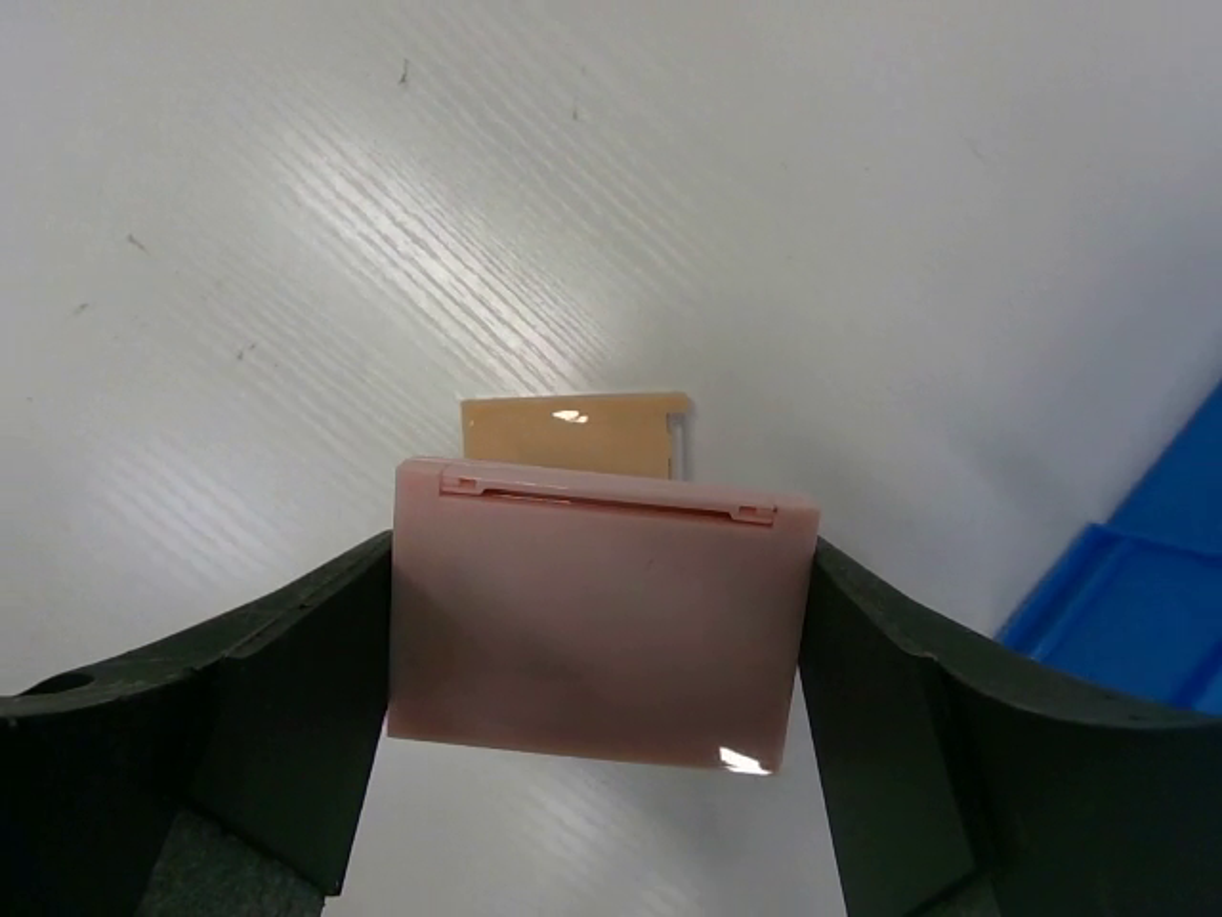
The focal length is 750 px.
Quick one: is the pink case near (592, 616) under 0.09 m wide?
Yes.
Please give distance of the pink case near (592, 616) from the blue bin near (1121, 616). (in metres) A rough figure will do.
Approximately 0.15 m.
